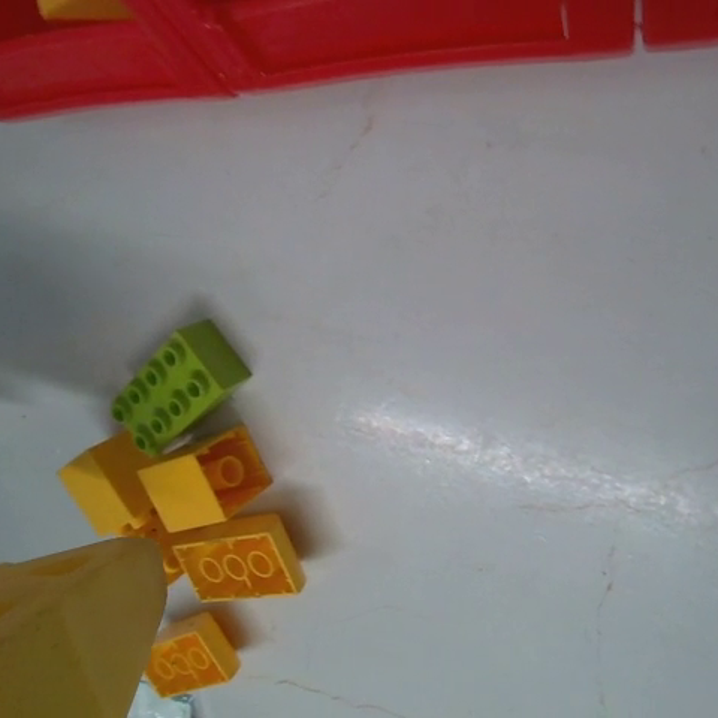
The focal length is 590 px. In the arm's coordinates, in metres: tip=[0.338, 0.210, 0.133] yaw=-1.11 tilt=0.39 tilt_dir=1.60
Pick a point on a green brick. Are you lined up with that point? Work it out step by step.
Green brick: at (196, 370)
Spot straight below the gripper: (577, 361)
Gap right in the image ~ -0.149 m
Gap up in the image ~ -0.015 m
Image right, in the arm's axes = (cos(yaw), sin(yaw)) = (cos(-1.11), sin(-1.11)) = (0.445, -0.896)
Image up, in the arm's axes = (-sin(yaw), cos(yaw)) = (0.896, 0.445)
Move = gap right * image right + gap up * image up = -0.149 * (0.445, -0.896) + (-0.015) * (0.896, 0.445) = (-0.080, 0.127) m
Target = tip + move = (0.338, 0.210) + (-0.080, 0.127) = (0.258, 0.337) m
Length of the move = sqrt((-0.080)**2 + 0.127**2) = 0.150 m
Lined up (within 0.02 m)? 0.150 >= 0.02, so no
